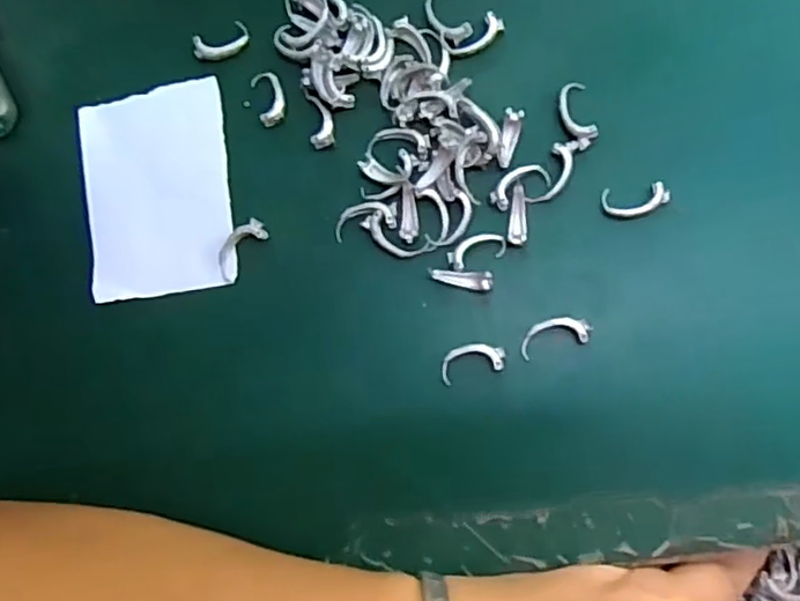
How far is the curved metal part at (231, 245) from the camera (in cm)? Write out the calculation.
Edges: (264, 224), (222, 276)
True size ≈ 2.4 cm
Size in the image = √((264 − 222)² + (276 − 224)²) = 67 px
Focal length ≈ 710 px
Distance = focal length × true size / size in the image = 710 × 2.4 / 67 = 25.4 cm
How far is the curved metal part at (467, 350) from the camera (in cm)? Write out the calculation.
Edges: (440, 370), (505, 352)
True size ≈ 2.2 cm
Size in the image = √((505 − 440)² + (370 − 352)²) = 67 px
Distance = focal length × true size / size in the image = 710 × 2.2 / 67 = 23.3 cm
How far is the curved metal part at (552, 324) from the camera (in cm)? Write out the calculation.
Edges: (520, 348), (591, 327)
True size ≈ 2.4 cm
Size in the image = √((591 − 520)² + (348 − 327)²) = 74 px
Distance = focal length × true size / size in the image = 710 × 2.4 / 74 = 23.0 cm
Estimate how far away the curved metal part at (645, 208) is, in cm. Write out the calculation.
Edges: (600, 206), (670, 196)
True size ≈ 2.4 cm
Size in the image = √((670 − 600)² + (206 − 196)²) = 71 px
Distance = focal length × true size / size in the image = 710 × 2.4 / 71 = 24.0 cm
